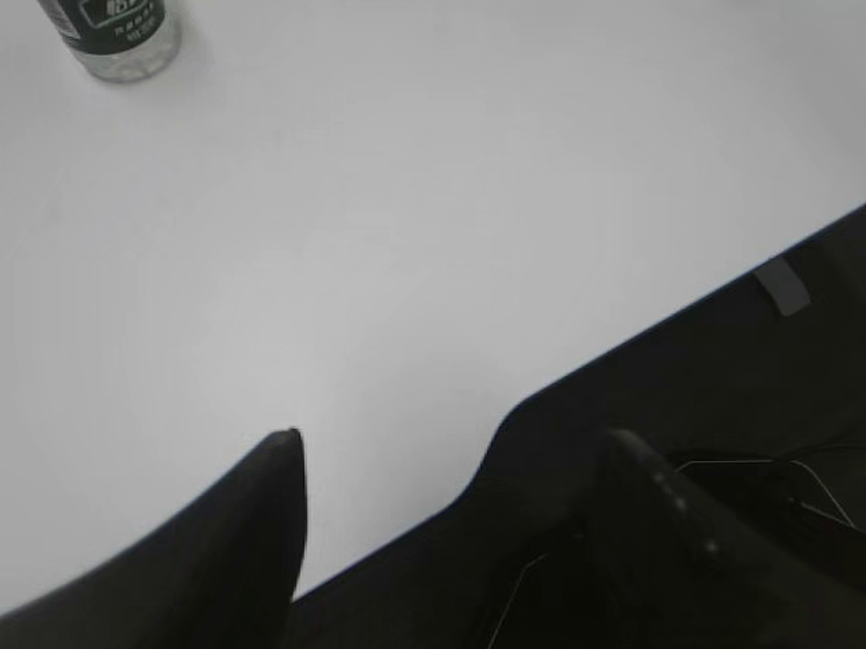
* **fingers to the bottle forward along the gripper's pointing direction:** 283 millimeters
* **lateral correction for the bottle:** left
